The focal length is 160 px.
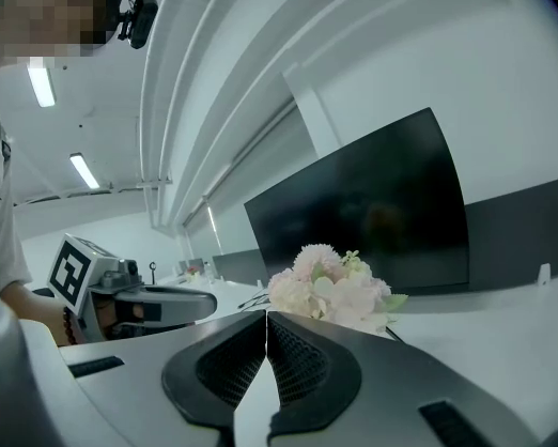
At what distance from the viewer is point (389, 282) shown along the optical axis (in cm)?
32.9

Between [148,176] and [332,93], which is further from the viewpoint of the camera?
[148,176]

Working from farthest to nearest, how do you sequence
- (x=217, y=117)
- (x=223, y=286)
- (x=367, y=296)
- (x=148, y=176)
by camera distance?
(x=148, y=176) > (x=223, y=286) > (x=217, y=117) > (x=367, y=296)

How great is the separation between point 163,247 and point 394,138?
3878 mm

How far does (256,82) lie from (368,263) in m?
0.975

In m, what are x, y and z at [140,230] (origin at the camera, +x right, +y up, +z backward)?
(-3.010, -0.135, -2.821)

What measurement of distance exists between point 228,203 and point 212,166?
39.2cm

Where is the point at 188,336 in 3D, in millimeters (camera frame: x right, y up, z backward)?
(-43, -55, -62)

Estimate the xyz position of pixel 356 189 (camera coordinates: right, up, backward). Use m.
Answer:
(0.172, 0.075, -0.339)

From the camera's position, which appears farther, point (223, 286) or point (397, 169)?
point (223, 286)

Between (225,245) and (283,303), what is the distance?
5.730ft

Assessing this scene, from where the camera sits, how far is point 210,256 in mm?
2226

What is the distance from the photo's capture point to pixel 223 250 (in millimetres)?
1826

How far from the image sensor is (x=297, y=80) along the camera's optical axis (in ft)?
1.877

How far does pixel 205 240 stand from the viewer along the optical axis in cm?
221.7

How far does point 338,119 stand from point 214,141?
0.989 meters

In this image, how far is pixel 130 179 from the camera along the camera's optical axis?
2596 mm

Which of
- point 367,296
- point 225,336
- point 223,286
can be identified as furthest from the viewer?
point 223,286

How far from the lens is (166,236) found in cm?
304.6

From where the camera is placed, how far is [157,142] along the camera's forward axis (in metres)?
1.237

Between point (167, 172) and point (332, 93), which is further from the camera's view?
point (167, 172)

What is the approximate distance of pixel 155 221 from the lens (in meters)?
2.847

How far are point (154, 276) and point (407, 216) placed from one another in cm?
367.5
